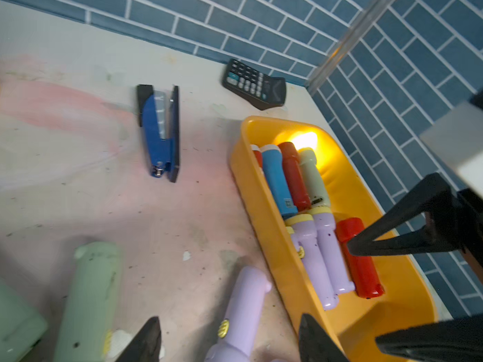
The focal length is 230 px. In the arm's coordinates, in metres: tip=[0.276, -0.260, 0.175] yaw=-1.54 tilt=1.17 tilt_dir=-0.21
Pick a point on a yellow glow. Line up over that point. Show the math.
Yellow glow: pixel (305, 141)
Going straight down, the gripper lands at: (141, 348)
Error right in the picture ~ 0.225 m
Error up in the picture ~ 0.316 m
Picture right, in the arm's axes = (cos(yaw), sin(yaw)) = (cos(-1.54), sin(-1.54)) = (0.031, -1.000)
Picture up, in the arm's axes = (-sin(yaw), cos(yaw)) = (1.000, 0.031)
Move = error right * picture right + error up * picture up = 0.225 * (0.031, -1.000) + 0.316 * (1.000, 0.031) = (0.323, -0.215) m
Target = tip + move = (0.276, -0.260) + (0.323, -0.215) = (0.599, -0.475) m
Length of the move = sqrt(0.323**2 + (-0.215)**2) = 0.388 m
Already lined up (within 0.02 m)? 0.388 >= 0.02, so no
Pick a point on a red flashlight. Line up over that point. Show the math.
Red flashlight: pixel (369, 288)
Going straight down, the gripper lands at: (141, 348)
Error right in the picture ~ 0.319 m
Error up in the picture ~ 0.079 m
Picture right, in the arm's axes = (cos(yaw), sin(yaw)) = (cos(-1.54), sin(-1.54)) = (0.031, -1.000)
Picture up, in the arm's axes = (-sin(yaw), cos(yaw)) = (1.000, 0.031)
Move = error right * picture right + error up * picture up = 0.319 * (0.031, -1.000) + 0.079 * (1.000, 0.031) = (0.089, -0.317) m
Target = tip + move = (0.276, -0.260) + (0.089, -0.317) = (0.365, -0.577) m
Length of the move = sqrt(0.089**2 + (-0.317)**2) = 0.329 m
Already lined up (within 0.02 m)? 0.329 >= 0.02, so no
